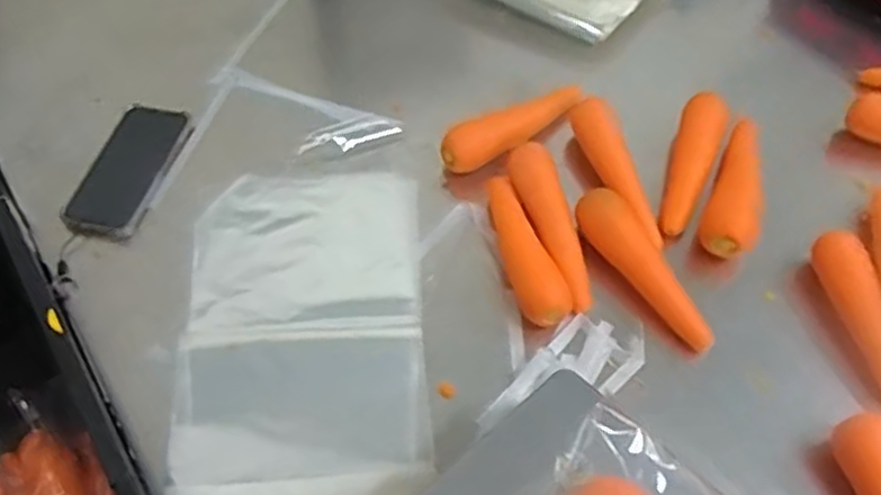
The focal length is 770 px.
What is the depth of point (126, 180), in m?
0.782
